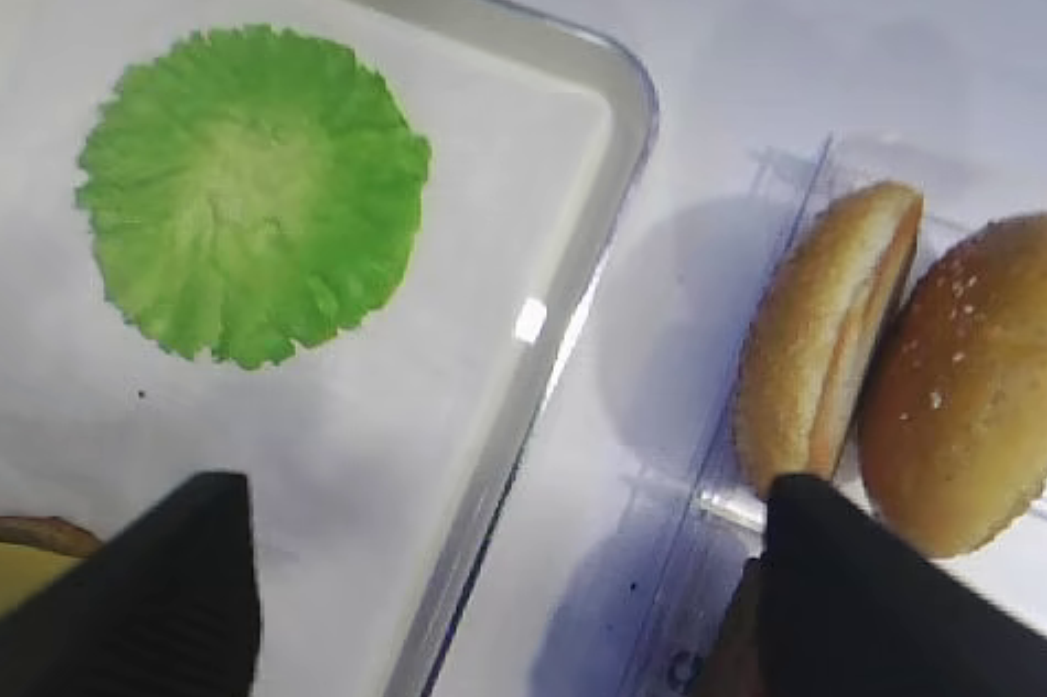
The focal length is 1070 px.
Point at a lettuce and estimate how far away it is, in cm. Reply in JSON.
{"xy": [254, 164], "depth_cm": 36.4}
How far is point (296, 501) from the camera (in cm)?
34.8
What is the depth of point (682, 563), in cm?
33.6
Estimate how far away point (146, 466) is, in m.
0.355
